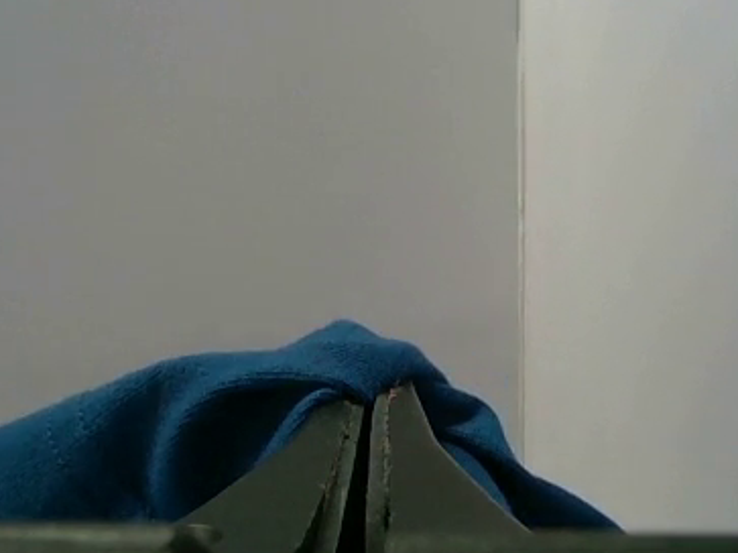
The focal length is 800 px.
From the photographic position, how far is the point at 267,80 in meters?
0.369

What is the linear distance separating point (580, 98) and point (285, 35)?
13.7 cm

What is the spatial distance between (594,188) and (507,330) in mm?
105

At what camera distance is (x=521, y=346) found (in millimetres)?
430

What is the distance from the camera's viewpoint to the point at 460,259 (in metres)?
0.412

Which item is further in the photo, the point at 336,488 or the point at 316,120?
the point at 316,120

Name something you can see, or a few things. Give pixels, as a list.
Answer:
- blue shirt (163, 421)

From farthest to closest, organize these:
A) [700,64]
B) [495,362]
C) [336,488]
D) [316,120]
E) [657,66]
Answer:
[495,362], [316,120], [657,66], [700,64], [336,488]

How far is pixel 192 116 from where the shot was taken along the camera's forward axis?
1.190 feet

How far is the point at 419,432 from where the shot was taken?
0.109 m

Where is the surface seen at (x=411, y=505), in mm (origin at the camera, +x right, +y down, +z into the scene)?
(5, 24, 83)

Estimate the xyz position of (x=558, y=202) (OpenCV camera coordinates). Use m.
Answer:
(0.091, -0.036, 0.381)

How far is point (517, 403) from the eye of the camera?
436 millimetres

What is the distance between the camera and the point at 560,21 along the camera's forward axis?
0.365 metres

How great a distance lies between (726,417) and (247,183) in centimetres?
22.9

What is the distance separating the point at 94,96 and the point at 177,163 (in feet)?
0.145

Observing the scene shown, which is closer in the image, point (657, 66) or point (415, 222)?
point (657, 66)

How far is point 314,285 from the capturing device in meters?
0.393
